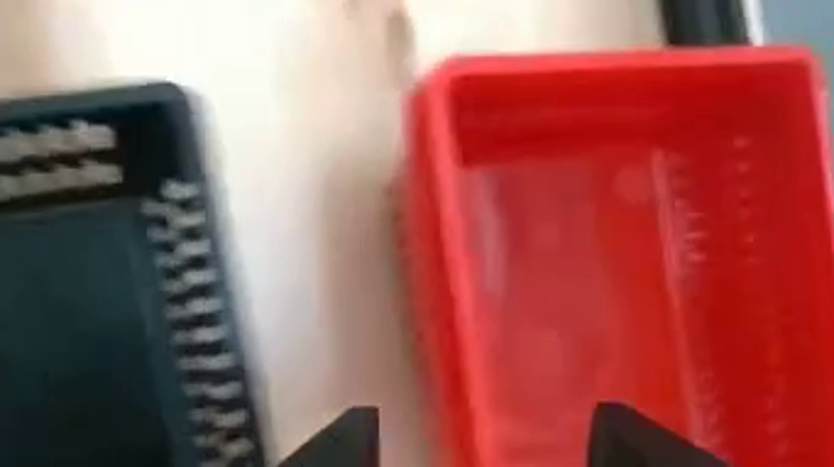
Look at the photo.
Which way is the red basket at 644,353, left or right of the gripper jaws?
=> right
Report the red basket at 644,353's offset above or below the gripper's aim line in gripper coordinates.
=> down 55 mm
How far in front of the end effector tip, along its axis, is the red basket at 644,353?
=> ~152 mm
